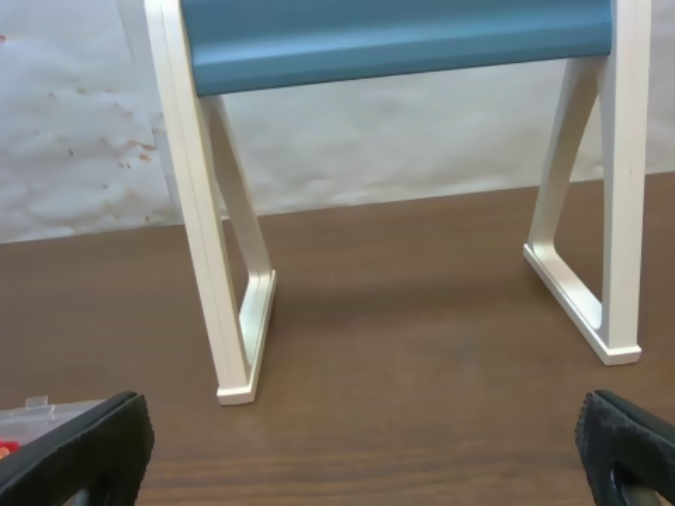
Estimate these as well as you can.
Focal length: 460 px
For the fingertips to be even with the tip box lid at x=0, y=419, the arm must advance 6 inches.
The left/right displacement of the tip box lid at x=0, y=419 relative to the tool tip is 11 inches left.
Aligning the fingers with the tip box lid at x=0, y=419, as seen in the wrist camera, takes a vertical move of 8 inches down.
